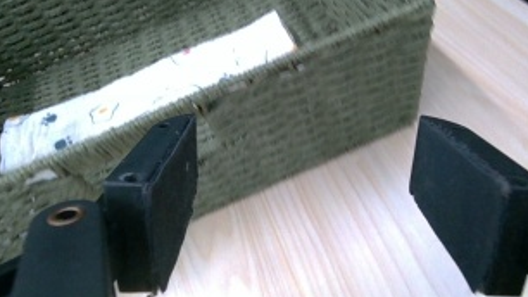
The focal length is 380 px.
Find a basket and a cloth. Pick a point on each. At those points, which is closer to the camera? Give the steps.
Basket: at (318, 104), depth ≈ 25.0 cm
Cloth: at (163, 90), depth ≈ 35.1 cm
Depths: 25.0 < 35.1
Closer to the camera: basket
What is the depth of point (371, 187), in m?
0.286
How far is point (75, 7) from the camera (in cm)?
39.8
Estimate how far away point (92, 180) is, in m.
0.220
